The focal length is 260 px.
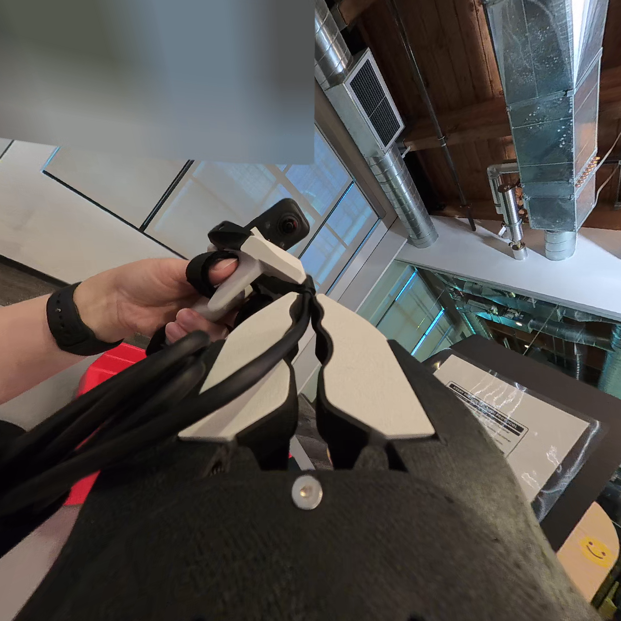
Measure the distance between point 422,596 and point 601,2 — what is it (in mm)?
2182

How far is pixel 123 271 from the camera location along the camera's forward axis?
0.216 m

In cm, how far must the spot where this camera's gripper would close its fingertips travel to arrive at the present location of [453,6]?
298.3

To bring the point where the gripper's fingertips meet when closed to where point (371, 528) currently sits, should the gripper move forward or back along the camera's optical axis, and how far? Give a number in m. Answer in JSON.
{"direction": "back", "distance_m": 0.100}

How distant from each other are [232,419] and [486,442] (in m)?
0.063

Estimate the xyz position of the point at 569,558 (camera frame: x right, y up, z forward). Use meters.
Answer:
(0.294, -0.282, 0.296)

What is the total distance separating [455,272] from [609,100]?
1.678m

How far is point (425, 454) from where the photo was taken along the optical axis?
0.060 m

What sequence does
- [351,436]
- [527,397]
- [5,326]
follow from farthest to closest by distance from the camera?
1. [527,397]
2. [5,326]
3. [351,436]

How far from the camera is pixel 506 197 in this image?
6.986 feet

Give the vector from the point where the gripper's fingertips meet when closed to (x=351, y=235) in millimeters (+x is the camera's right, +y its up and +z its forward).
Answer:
(596, 1074, 3615)

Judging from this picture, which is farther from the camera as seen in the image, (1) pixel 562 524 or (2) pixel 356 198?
(2) pixel 356 198

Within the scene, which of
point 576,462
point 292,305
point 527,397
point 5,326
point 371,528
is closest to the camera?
point 371,528

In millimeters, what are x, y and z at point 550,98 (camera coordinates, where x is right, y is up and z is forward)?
(1306, 1151, 1417)

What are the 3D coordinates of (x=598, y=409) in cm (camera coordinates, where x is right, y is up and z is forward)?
(46.0, -15.9, 41.6)

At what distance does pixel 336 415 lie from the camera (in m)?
0.069

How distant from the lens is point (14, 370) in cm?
22.1

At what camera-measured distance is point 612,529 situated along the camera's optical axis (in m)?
0.298

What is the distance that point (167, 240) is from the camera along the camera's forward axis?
8.418 ft

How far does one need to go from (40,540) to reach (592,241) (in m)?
3.582

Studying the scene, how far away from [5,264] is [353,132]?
308.4 cm

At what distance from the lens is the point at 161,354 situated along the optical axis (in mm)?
68

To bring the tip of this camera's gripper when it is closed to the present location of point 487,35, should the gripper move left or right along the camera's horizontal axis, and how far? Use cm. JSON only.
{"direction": "right", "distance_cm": 130.0}

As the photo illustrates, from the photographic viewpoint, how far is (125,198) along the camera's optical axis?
2.280 m

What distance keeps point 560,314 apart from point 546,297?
3.032 feet

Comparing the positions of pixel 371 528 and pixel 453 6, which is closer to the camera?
pixel 371 528

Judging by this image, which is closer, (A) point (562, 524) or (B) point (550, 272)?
(A) point (562, 524)
